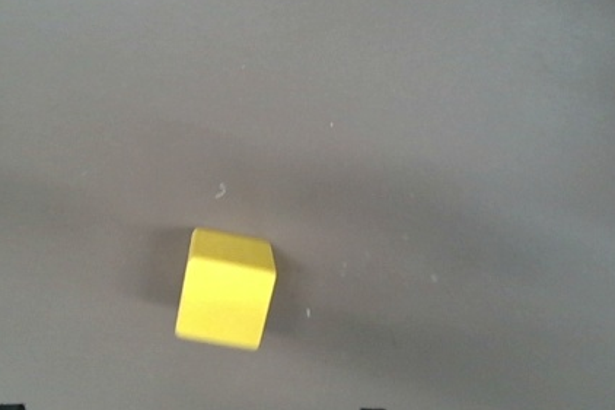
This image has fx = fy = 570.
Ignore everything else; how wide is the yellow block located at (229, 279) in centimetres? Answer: ~4.8cm
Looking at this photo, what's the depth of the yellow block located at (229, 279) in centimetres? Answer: ~31.0cm
